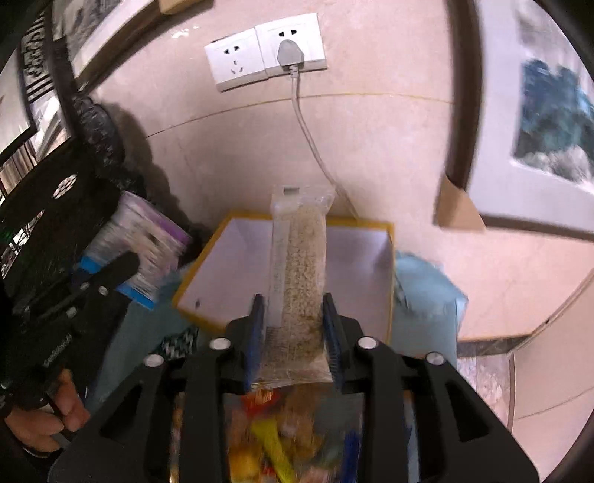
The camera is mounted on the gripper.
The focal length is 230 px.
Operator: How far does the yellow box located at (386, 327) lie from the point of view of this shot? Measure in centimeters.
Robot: 25.0
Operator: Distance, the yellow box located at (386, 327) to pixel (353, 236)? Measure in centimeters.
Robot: 18.5
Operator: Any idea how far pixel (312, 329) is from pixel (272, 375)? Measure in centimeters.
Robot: 3.3
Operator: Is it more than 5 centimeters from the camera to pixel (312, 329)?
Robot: Yep
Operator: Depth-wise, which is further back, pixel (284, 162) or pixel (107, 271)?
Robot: pixel (284, 162)
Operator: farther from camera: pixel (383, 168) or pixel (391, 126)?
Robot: pixel (383, 168)
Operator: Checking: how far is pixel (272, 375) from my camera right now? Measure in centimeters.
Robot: 10.5
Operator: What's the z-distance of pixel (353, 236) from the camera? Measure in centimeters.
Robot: 39.5
